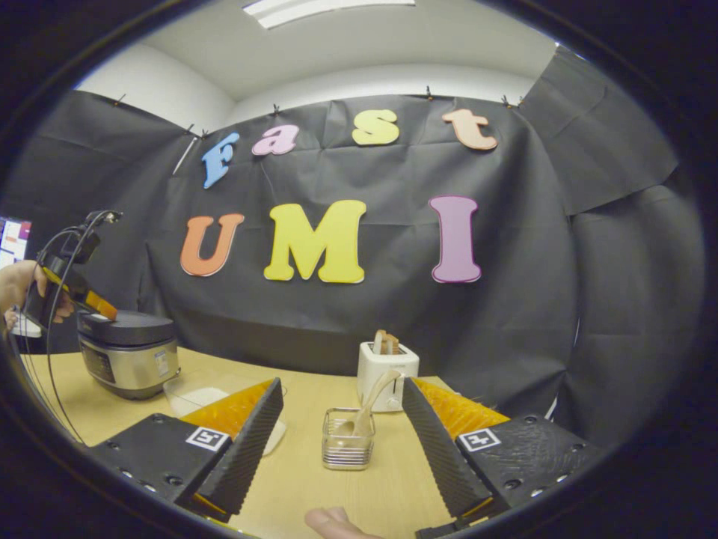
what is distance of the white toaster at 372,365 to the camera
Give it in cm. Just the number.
50.0

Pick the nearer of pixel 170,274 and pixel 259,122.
pixel 170,274

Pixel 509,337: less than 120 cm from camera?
Yes

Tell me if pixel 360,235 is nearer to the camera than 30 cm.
No

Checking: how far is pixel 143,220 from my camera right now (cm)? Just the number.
85.5

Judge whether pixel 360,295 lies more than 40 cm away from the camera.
Yes

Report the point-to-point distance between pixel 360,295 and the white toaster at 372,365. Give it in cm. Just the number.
28.9

